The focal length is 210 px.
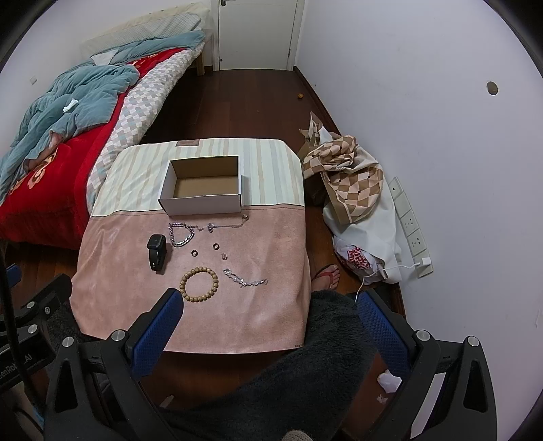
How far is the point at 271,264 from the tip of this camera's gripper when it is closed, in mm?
309

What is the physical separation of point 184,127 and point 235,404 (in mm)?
1585

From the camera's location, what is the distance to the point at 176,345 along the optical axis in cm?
33.7

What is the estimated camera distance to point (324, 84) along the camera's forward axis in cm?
136.1

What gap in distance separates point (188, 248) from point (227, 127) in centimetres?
118.5

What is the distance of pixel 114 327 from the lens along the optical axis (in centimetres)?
32.8

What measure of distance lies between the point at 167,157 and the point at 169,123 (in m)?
1.08

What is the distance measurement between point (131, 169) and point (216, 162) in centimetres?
29.6

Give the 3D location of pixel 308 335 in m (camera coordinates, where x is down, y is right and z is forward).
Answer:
(0.218, 0.079, 0.390)

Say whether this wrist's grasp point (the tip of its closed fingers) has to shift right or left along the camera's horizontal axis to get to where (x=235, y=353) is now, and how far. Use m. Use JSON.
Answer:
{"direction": "left", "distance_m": 0.068}

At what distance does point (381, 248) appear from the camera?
0.74 meters

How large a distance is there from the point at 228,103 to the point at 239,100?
0.336 ft

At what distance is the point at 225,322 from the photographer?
37.3 centimetres

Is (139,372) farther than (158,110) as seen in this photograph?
No

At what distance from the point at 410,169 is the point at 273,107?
4.030ft

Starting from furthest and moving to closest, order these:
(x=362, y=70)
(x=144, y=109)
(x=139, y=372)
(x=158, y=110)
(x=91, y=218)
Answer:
1. (x=362, y=70)
2. (x=158, y=110)
3. (x=144, y=109)
4. (x=91, y=218)
5. (x=139, y=372)

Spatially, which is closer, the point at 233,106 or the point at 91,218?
the point at 91,218

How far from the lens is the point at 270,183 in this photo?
1.760 feet

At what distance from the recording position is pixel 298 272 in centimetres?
43.5

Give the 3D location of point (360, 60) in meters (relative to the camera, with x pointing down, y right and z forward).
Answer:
(-0.977, 0.520, 0.823)

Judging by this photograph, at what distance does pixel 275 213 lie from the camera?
49.5cm

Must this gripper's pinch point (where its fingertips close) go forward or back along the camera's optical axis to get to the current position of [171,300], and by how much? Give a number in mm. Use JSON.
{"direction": "back", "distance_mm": 35}

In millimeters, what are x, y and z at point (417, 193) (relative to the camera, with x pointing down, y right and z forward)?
(-147, 594, 685)

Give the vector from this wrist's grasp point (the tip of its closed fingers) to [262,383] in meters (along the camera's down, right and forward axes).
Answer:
(0.231, -0.015, 0.164)

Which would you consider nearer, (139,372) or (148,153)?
(139,372)

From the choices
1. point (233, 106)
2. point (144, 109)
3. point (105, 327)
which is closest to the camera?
point (105, 327)

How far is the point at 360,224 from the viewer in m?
0.84
